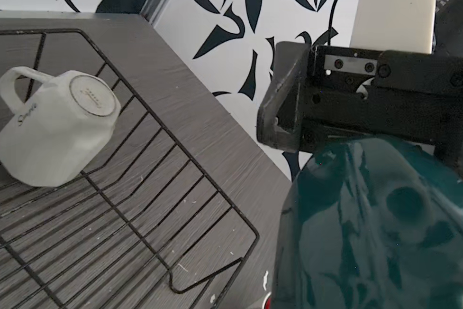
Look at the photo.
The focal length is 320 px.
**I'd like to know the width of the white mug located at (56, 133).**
Around 105 mm, I'd say.

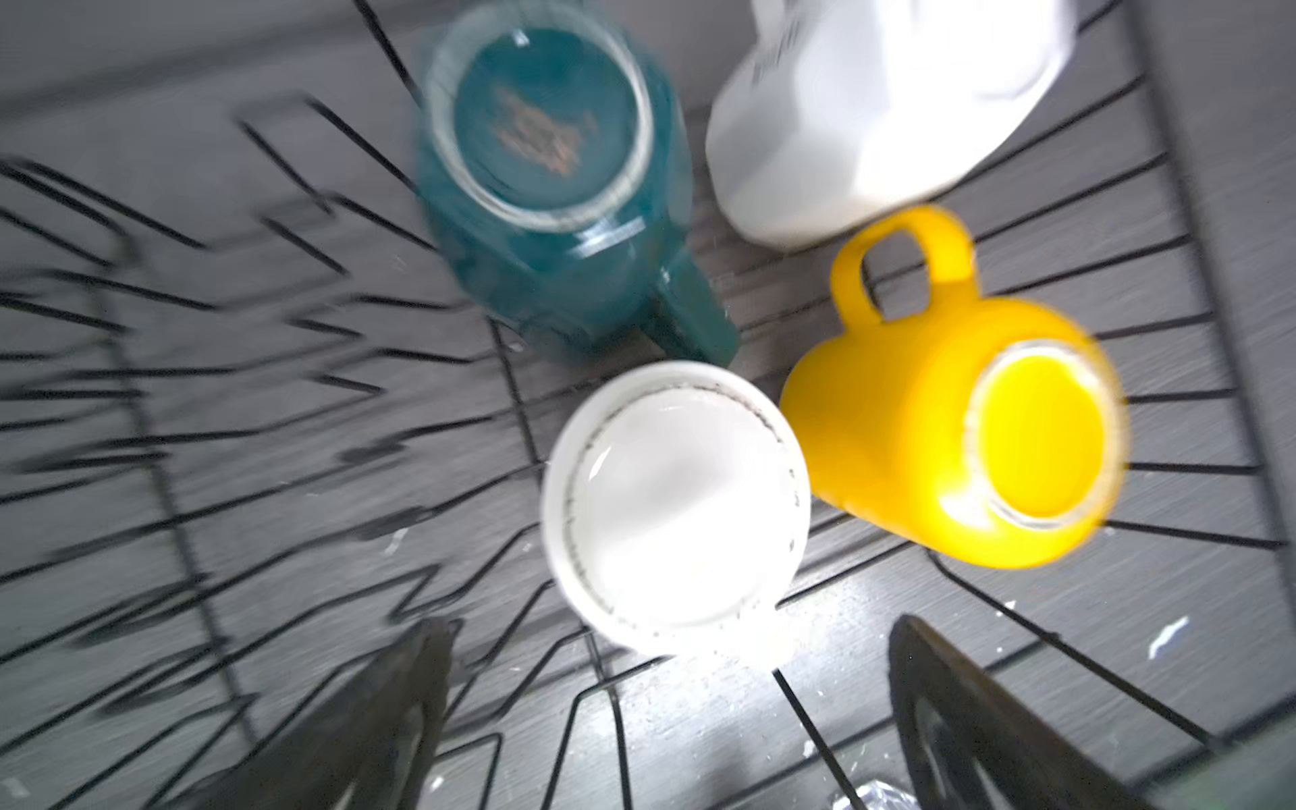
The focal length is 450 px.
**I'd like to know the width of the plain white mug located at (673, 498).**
Around 83 mm, I'd say.

